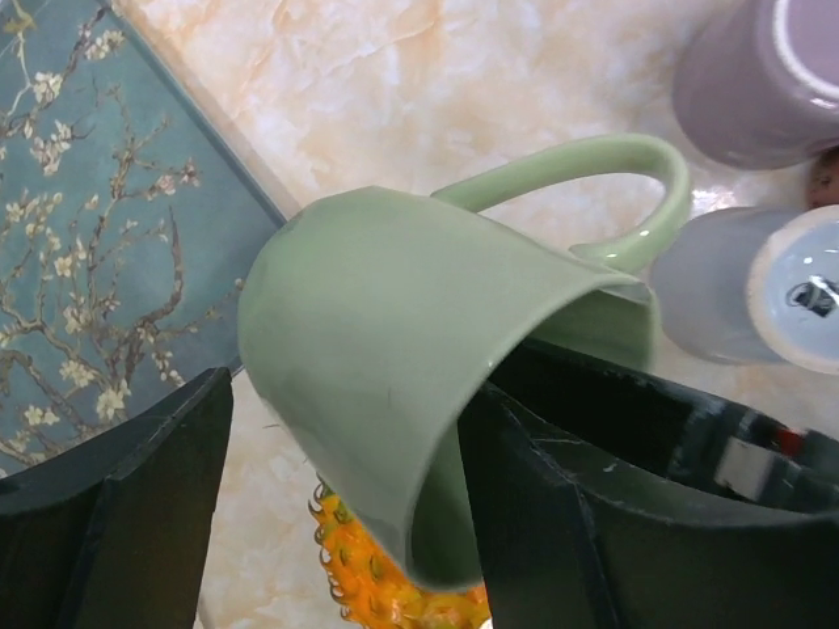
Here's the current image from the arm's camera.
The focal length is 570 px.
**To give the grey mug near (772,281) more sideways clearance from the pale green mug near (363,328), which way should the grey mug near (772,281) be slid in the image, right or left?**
right

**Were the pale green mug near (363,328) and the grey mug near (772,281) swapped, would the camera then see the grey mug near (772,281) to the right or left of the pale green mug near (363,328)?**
left

